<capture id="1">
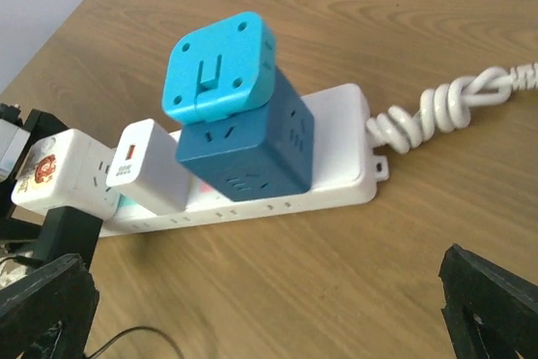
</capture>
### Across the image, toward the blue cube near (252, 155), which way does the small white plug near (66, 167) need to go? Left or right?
right

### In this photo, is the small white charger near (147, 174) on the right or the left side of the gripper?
left

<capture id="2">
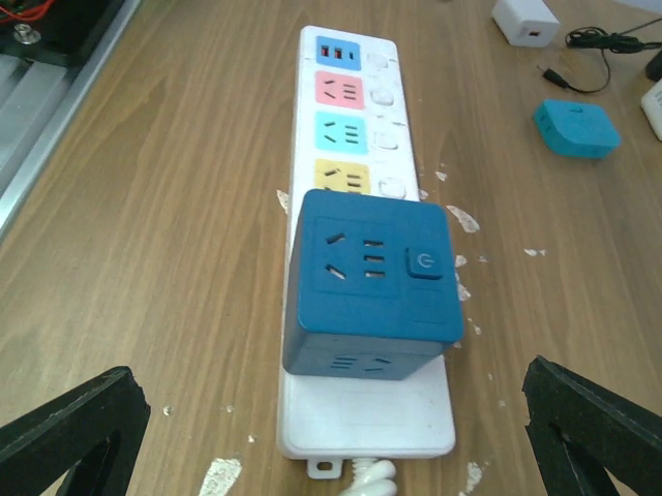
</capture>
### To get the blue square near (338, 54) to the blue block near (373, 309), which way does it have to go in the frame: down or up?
down

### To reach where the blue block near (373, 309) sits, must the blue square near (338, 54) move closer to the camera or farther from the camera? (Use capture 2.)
closer

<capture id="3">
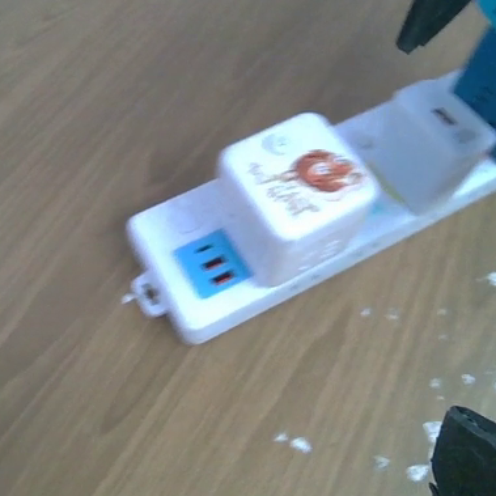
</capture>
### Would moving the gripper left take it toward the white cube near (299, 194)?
no

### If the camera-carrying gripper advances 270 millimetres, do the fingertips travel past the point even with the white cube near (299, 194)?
yes

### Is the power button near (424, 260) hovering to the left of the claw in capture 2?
no

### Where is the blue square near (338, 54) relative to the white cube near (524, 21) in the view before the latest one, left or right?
left

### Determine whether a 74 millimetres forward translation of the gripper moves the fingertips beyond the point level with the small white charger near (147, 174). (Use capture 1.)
no

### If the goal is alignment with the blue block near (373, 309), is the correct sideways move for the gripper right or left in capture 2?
right

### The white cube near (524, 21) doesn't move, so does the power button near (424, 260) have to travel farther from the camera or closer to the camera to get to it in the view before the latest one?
farther

